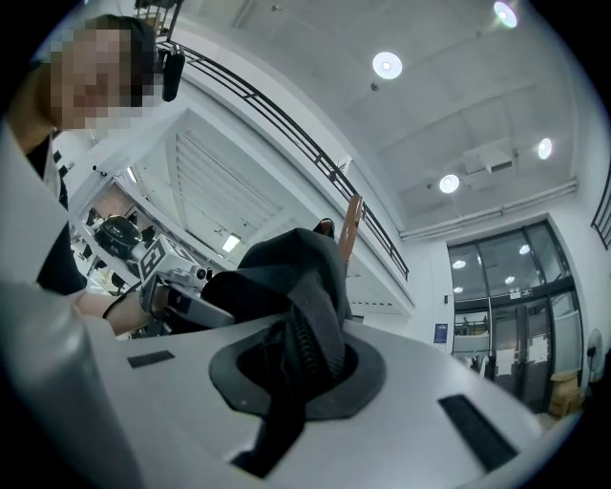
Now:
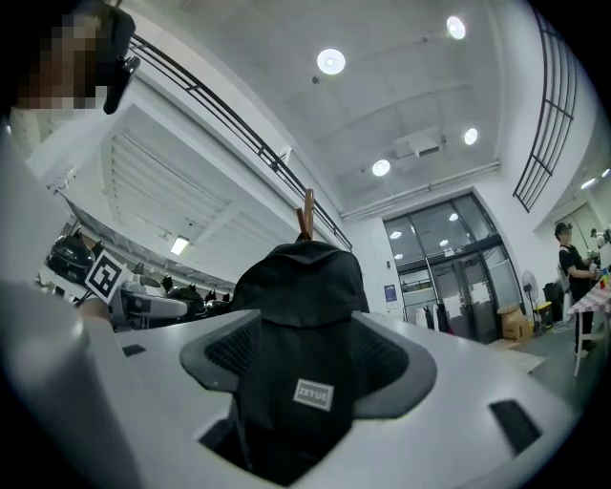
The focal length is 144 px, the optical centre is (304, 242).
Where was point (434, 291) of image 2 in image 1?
[489, 340]
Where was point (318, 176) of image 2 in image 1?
[379, 189]
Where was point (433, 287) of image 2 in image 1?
[490, 335]
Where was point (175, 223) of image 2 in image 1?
[230, 220]
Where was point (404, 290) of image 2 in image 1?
[456, 333]
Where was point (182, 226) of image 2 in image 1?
[237, 225]
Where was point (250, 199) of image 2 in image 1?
[300, 207]
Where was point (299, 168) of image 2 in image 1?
[359, 180]
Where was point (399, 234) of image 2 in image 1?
[463, 264]
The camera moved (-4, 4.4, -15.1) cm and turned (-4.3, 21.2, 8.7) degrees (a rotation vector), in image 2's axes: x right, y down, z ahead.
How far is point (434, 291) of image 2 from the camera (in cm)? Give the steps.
In image 1: (489, 340)
Lens distortion: too large to triangulate
Depth ≈ 295.7 cm
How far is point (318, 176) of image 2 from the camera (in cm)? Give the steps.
In image 1: (379, 189)
Lens distortion: too large to triangulate
Depth ≈ 399.8 cm
